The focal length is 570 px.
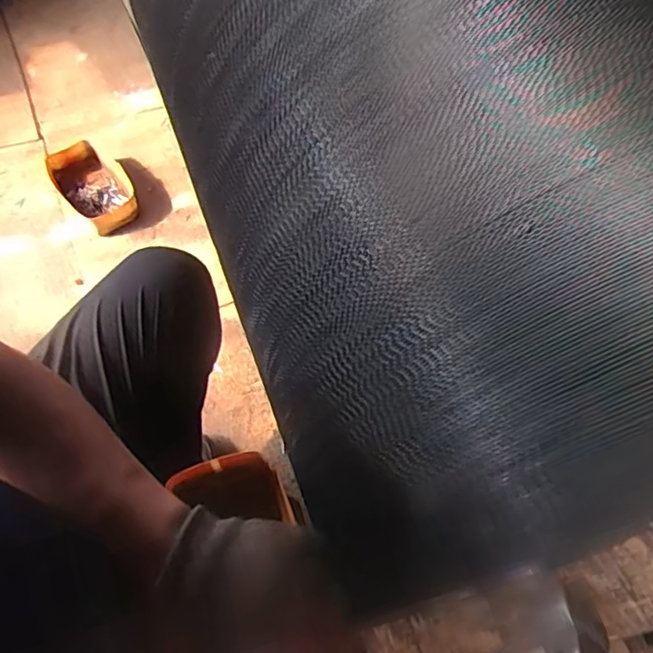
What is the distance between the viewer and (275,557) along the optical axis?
0.419m

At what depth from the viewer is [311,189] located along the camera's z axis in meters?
0.501

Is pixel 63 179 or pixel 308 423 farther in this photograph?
pixel 63 179

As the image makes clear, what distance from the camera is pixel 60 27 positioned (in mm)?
1277

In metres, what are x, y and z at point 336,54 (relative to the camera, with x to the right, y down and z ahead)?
(0.009, -0.239, 0.501)

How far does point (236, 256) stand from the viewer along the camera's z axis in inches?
23.93

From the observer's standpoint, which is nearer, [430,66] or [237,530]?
[237,530]

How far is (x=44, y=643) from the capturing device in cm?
51.8

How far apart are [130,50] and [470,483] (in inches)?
49.19

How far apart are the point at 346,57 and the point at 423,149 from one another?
12.3 cm

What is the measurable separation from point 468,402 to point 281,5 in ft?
1.356

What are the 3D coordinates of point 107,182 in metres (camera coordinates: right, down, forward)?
(-0.432, -0.285, 1.127)

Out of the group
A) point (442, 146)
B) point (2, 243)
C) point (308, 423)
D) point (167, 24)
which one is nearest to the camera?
point (442, 146)

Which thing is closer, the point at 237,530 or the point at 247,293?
the point at 237,530

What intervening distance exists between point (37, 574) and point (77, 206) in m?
0.756

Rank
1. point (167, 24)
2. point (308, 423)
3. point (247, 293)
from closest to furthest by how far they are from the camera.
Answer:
point (308, 423)
point (247, 293)
point (167, 24)

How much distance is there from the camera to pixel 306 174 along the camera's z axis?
50.4 cm

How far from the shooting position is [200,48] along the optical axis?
2.080 ft

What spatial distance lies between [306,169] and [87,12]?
110.3cm

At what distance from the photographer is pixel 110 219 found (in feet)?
3.523

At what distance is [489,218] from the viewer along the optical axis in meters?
0.413

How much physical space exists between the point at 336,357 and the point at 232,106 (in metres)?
0.291

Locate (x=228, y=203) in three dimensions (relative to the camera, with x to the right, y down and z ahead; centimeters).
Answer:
(-10.3, -13.0, 59.9)
